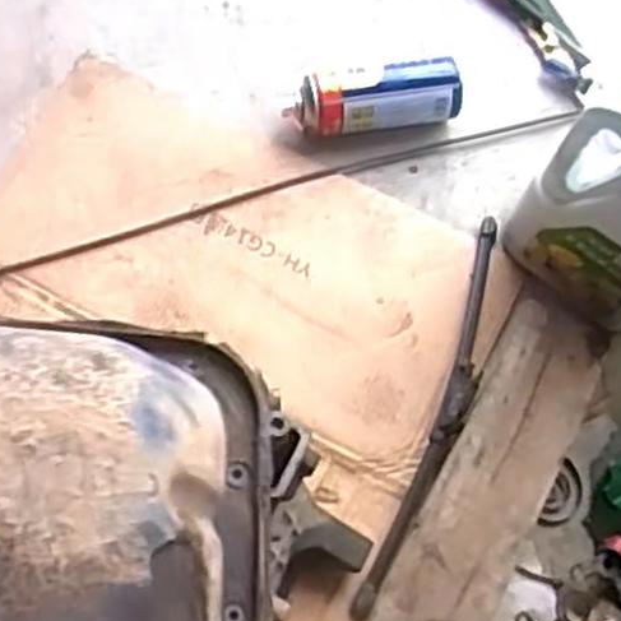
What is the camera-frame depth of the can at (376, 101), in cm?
102.6
